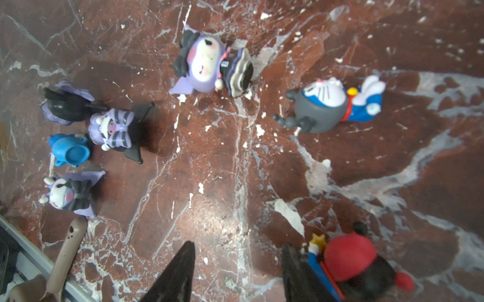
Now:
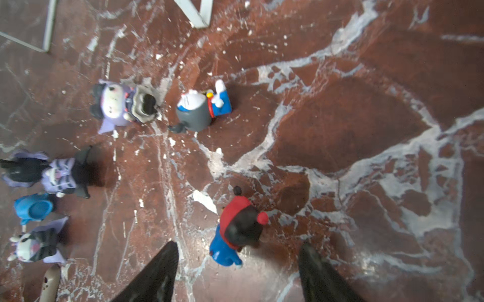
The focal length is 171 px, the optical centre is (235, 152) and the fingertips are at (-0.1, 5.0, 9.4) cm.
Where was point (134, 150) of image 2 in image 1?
[204, 124]
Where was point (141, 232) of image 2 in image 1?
[194, 220]
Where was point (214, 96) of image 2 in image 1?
[357, 95]
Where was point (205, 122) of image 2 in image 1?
[332, 125]
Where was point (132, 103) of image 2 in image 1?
[234, 69]
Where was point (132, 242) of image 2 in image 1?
[180, 227]
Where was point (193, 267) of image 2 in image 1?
[255, 283]
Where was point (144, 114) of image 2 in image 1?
[239, 87]
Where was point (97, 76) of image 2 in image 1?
[171, 19]
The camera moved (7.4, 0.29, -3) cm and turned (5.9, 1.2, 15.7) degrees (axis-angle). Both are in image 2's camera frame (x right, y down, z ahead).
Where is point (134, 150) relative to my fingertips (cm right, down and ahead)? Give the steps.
Match in image 1: (204, 124)
Lens distortion: small
Corrected for the turn = (204, 124) rotated by (-5.9, -1.2, -15.7) degrees = (197, 151)
Parallax in x = 197 − 134 = 63 px
Pixels from centre = 197 − 235 = -38 px
Depth = (focal length × move right − pixels from centre × move ahead) ÷ parallax = (171 × 7.4 − (-38) × (-3)) ÷ 63 = (1265.4 − 114) ÷ 63 = 1151.4 ÷ 63 = 18.3 cm
Right of the camera = (x − centre x) × depth ÷ focal length = (134 − 235) × 18.3 ÷ 171 = -10.8 cm
Down from the camera = (y − centre y) × depth ÷ focal length = (150 − 152) × 18.3 ÷ 171 = -0.2 cm
Offset = (right, down, depth) − fingertips = (-10.8, -0.2, 18.3) − (-0.1, 5.0, 9.4) = (-10.7, -5.2, 8.9) cm
Between the fingers? no
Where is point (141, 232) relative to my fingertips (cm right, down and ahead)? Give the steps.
Match in image 1: (194, 220)
Lens distortion: small
Corrected for the turn = (194, 220) rotated by (-5.9, -1.2, -15.7) degrees = (212, 251)
Parallax in x = 212 − 141 = 71 px
Pixels from centre = 212 − 235 = -23 px
Depth = (focal length × move right − pixels from centre × move ahead) ÷ parallax = (171 × 7.4 − (-23) × (-3)) ÷ 71 = (1265.4 − 69) ÷ 71 = 1196.4 ÷ 71 = 16.9 cm
Right of the camera ≈ -9.3 cm
Down from the camera ≈ 7.5 cm
Offset = (right, down, depth) − fingertips = (-9.3, 7.5, 16.9) − (-0.1, 5.0, 9.4) = (-9.2, 2.5, 7.5) cm
Between the fingers? no
